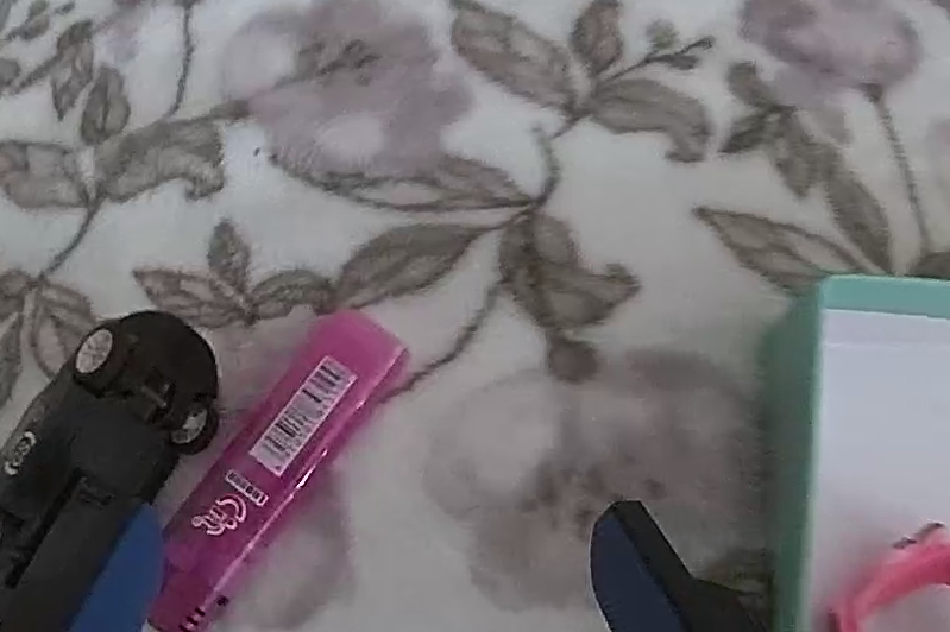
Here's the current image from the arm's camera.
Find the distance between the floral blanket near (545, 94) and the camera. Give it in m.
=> 0.186 m
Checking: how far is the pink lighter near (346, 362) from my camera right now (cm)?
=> 15.3 cm
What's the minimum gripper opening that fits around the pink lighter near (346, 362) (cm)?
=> 1.9 cm
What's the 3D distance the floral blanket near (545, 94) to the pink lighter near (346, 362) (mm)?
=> 92 mm
